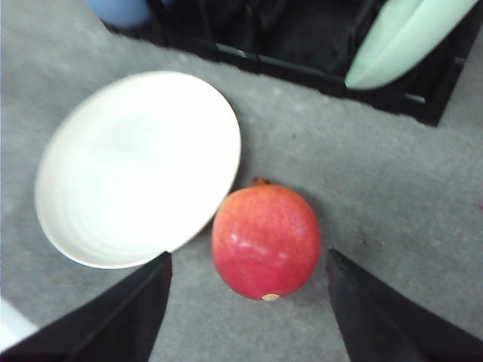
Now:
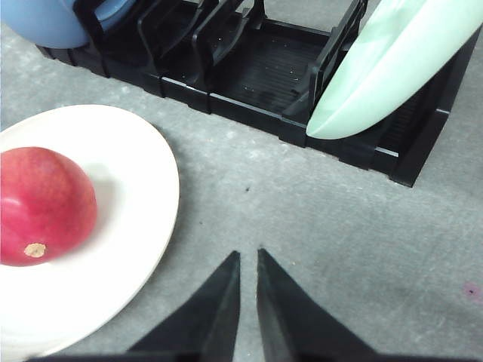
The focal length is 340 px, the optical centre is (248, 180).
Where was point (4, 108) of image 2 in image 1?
[81, 79]
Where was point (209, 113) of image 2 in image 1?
[258, 73]
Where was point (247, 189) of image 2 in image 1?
[294, 136]
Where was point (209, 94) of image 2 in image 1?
[259, 57]
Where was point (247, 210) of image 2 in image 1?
[295, 153]
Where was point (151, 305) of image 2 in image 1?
hidden
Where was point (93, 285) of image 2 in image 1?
[178, 213]
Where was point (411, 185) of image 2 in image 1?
[436, 125]
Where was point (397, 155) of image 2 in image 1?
[423, 100]
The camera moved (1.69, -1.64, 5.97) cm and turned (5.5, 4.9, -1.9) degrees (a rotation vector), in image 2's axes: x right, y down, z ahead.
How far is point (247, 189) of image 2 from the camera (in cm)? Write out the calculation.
Same point in image 1: (294, 136)
Lens distortion: small
Without the rotation = (294, 136) rotated by (-5.5, -4.9, 1.9) degrees = (265, 170)
Shift in y = 170 - 189 = -19 px
Pixels from centre = 170 - 180 = -10 px
Depth = (focal length · move down - pixels from centre · move ahead) / shift = (340 · (-1.64) - (-10) · 5.97) / (-19) = (-557.6 - (-59.7)) / (-19) = -497.9 / (-19) = 26.2 cm
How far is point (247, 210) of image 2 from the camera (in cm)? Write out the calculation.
Same point in image 1: (295, 153)
Lens distortion: small
Without the rotation = (295, 153) rotated by (-5.5, -4.9, 1.9) degrees = (266, 187)
Shift in y = 187 - 210 = -23 px
Pixels from centre = 187 - 180 = 7 px
Depth = (focal length · move down - pixels from centre · move ahead) / shift = (340 · (-1.64) - 7 · 5.97) / (-23) = (-557.6 - 41.79) / (-23) = -599.39 / (-23) = 26.1 cm
